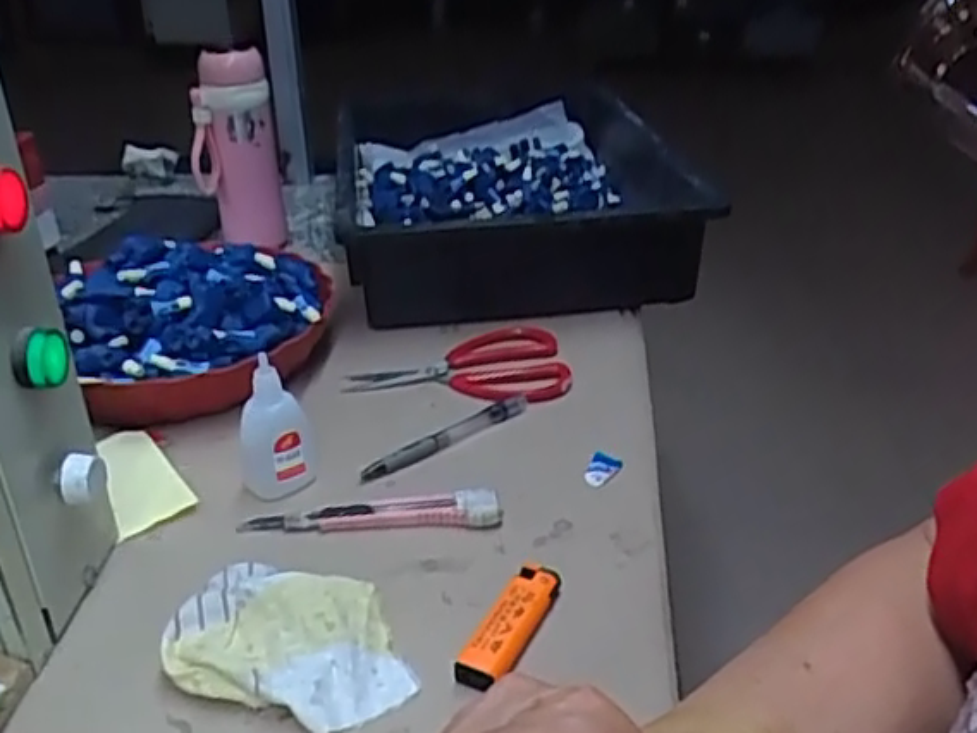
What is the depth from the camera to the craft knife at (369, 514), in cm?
56.9
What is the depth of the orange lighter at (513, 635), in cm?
49.0
